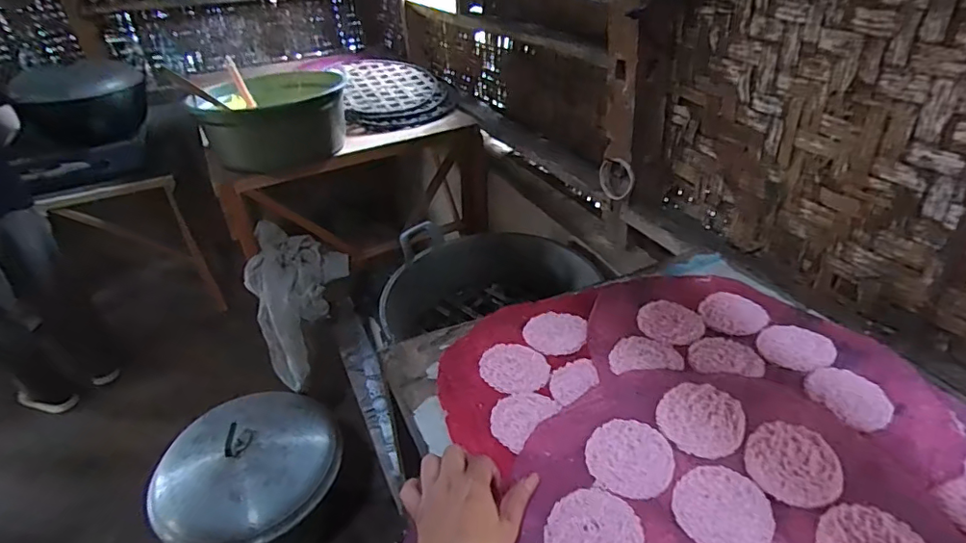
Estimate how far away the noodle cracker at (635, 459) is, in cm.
50.6
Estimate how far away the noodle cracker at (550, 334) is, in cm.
67.6
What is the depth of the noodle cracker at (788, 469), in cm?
48.3
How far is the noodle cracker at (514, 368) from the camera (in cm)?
62.6
